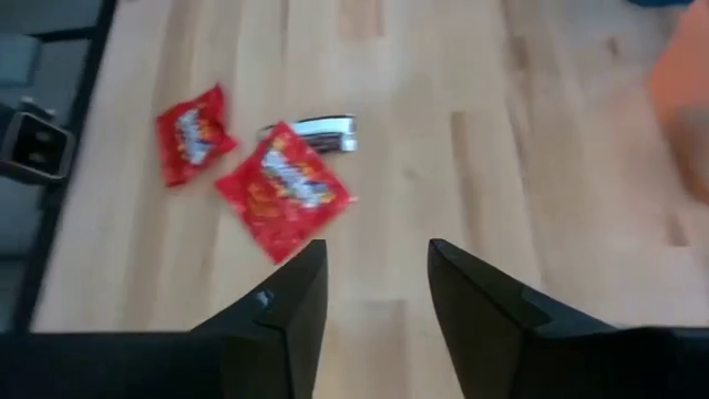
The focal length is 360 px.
- right shift needed to reach the red candy packet at (284, 192)? True or false?
- false
- The red pack at (195, 140) sideways from the fingers: how far? Tell me briefly.
- 5.2 inches to the left to line up with the red pack at (195, 140).
- Give me the depth of the red pack at (195, 140). Tell me briefly.
- About 10.9 inches.
